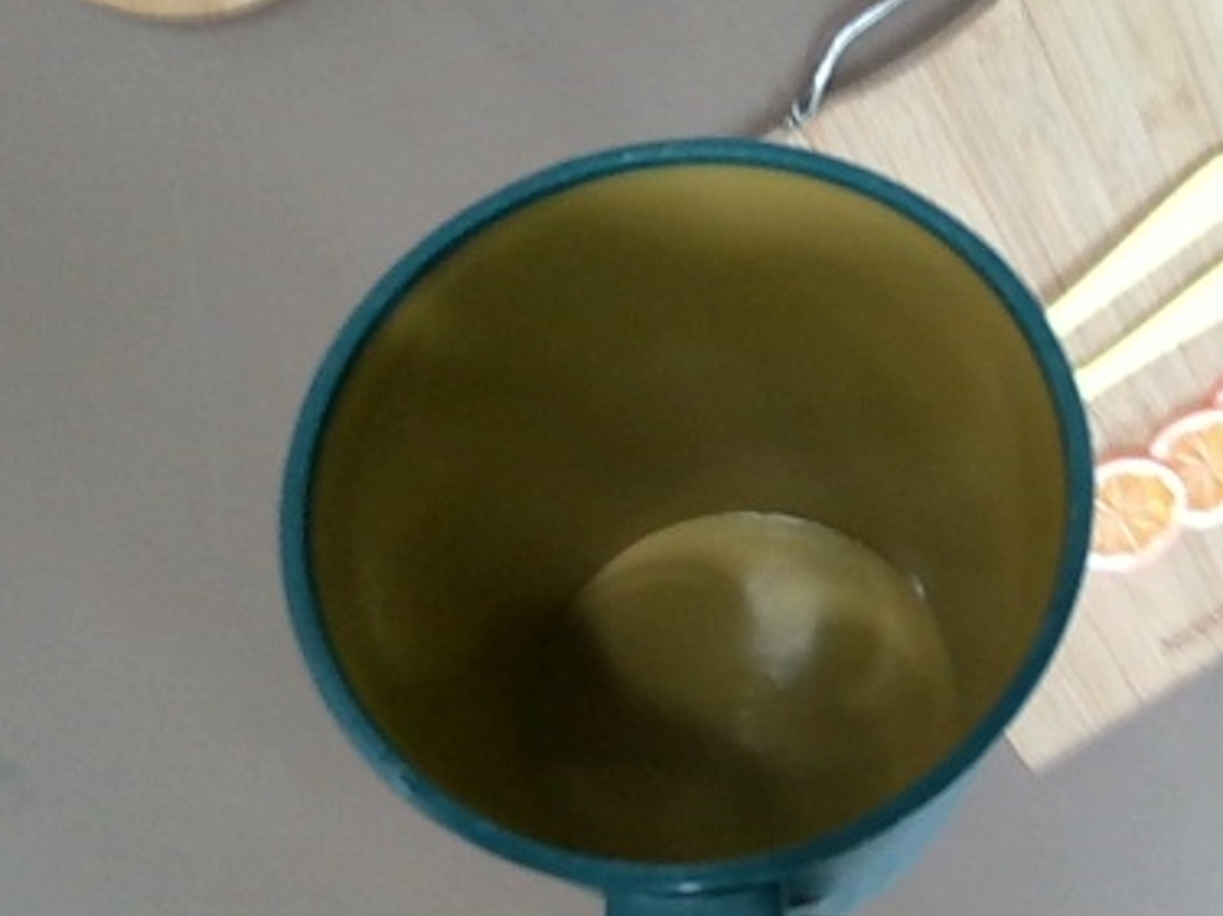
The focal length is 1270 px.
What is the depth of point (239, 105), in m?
0.425
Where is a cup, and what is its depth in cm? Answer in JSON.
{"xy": [693, 506], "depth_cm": 19.6}
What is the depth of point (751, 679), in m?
0.193
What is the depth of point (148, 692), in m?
0.524
